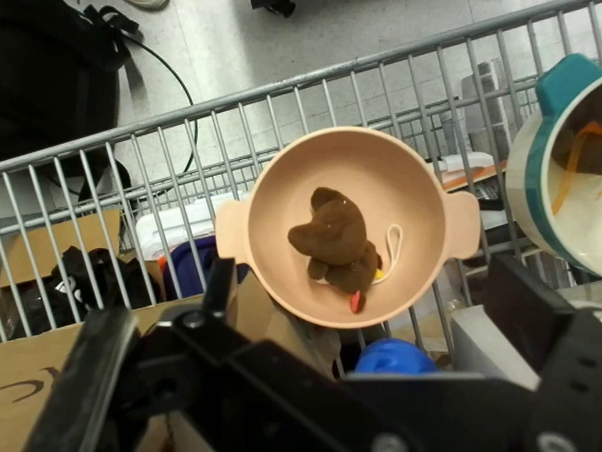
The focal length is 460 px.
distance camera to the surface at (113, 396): 0.09 m
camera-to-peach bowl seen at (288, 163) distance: 0.28 m
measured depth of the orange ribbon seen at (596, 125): 0.28 m
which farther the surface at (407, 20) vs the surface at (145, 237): the surface at (407, 20)
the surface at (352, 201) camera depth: 0.28 m
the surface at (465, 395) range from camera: 0.09 m
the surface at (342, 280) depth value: 0.28 m
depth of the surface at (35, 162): 0.32 m
